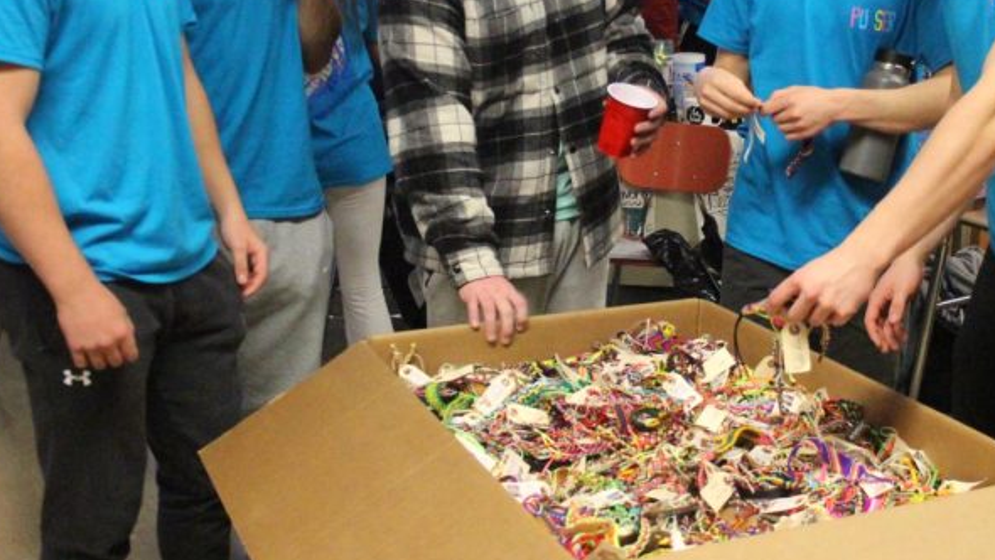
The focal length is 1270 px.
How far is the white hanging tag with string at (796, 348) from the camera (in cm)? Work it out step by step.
Endpoints: (786, 326), (792, 376)
True size ≈ 5.9 cm
Size in pixels = sqrt((792 - 786)^2 + (376 - 326)^2) = 50 px
Distance = focal length * true size / size in pixels = 1270 * 5.9 / 50 = 149.9 cm
